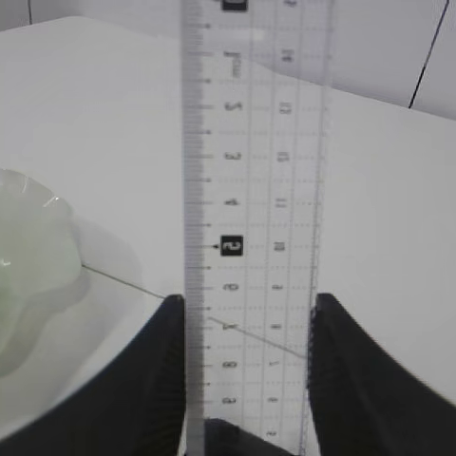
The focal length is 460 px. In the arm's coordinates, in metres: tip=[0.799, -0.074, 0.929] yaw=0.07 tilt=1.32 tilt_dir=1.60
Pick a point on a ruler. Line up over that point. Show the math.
Ruler: at (254, 190)
Going straight down, the gripper lands at: (246, 307)
Error right in the image ≈ -0.004 m
Error up in the image ≈ 0.006 m
Image right, in the arm's axes = (cos(yaw), sin(yaw)) = (cos(0.07), sin(0.07)) = (0.998, 0.070)
Image up, in the arm's axes = (-sin(yaw), cos(yaw)) = (-0.070, 0.998)
Move = error right · image right + error up · image up = -0.004 · (0.998, 0.070) + 0.006 · (-0.070, 0.998) = (-0.004, 0.006) m
New position = tip + move = (0.799, -0.074) + (-0.004, 0.006) = (0.795, -0.068) m
Distance to move = √((-0.004)² + 0.006²) = 0.007 m
Already lined up (within 0.02 m)? 0.007 < 0.02, so yes
